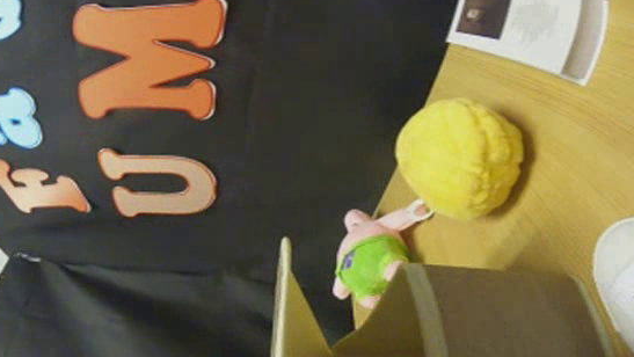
how far away is the surface at (343, 1) from the camera in this shot
Measure in centimeters. Reply in plain English. Maybe 69.4 cm.
Estimate how far from the lens the surface at (452, 250) is. Measure in centimeters. Reply in plain English. 46.9 cm from the camera.
Report the depth value at the yellow plush ball at (458, 157). Measure in centimeters. Reply in plain English. Around 34.9 cm.
